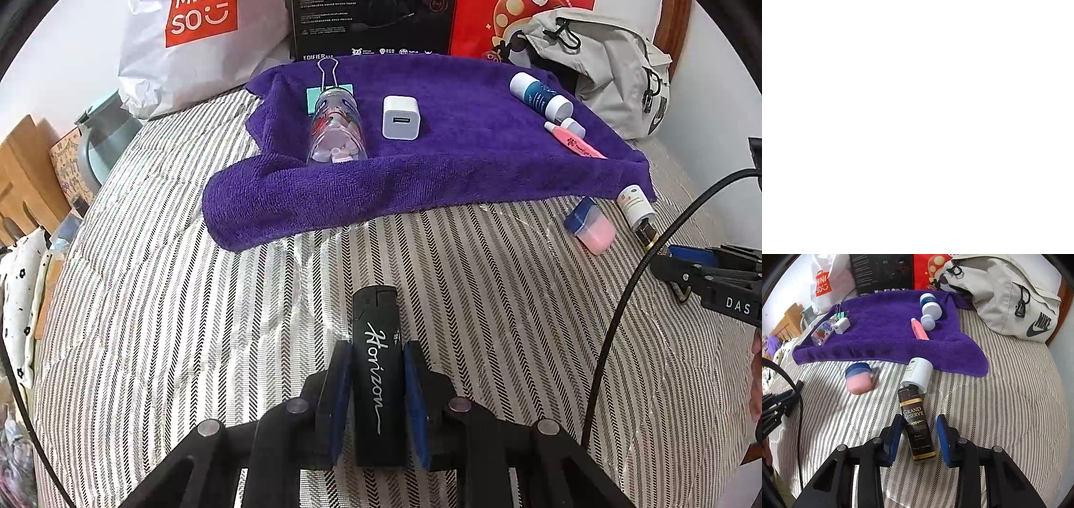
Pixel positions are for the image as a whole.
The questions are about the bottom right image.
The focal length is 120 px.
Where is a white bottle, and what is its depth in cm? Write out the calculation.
Position in the image: (918, 373)
Edges: (905, 370), (929, 379)
Apparent size = √((929 - 905)² + (379 - 370)²) = 26 px
Real size ≈ 2.9 cm
Distance = focal length · real size / apparent size = 120 · 2.9 / 26 = 13.4 cm
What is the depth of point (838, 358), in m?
0.161
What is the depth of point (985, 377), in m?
0.151
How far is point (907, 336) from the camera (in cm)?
18.2
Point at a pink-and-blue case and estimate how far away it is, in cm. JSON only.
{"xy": [858, 379], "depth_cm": 13.3}
